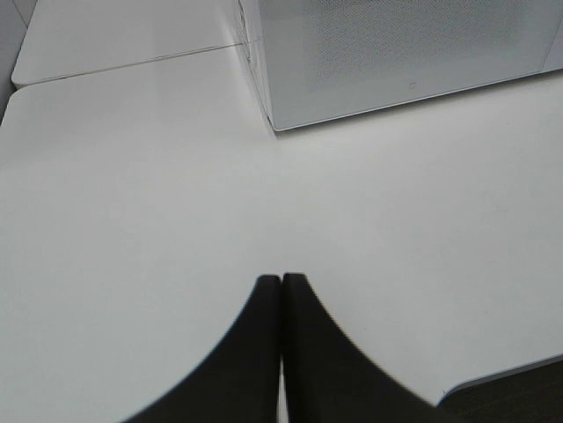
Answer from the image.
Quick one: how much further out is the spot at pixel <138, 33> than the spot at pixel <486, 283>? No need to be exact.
around 38 centimeters

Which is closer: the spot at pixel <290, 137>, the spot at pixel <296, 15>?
the spot at pixel <296, 15>

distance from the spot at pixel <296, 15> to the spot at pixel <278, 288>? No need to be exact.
around 38 centimeters

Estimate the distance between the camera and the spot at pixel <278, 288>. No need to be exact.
around 11 centimeters

